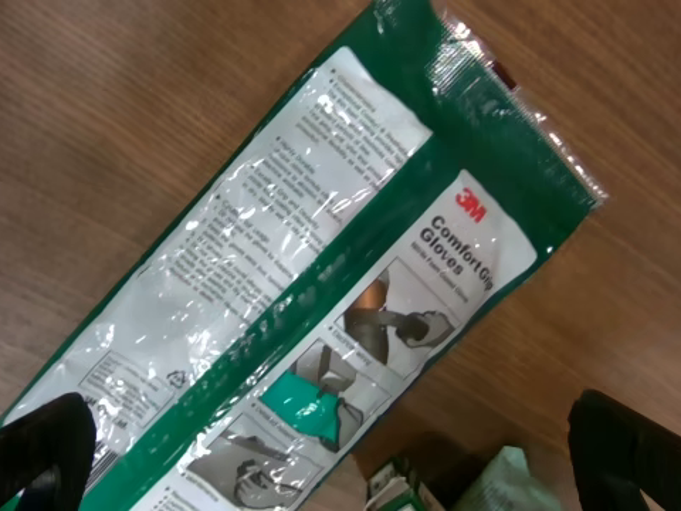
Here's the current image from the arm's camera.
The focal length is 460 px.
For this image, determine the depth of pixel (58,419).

7.8 centimeters

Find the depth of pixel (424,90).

19.6 centimeters

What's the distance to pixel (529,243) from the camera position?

21.3 centimeters

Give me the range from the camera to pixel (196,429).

20.1 centimeters

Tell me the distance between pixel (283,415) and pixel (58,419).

13.5 centimeters

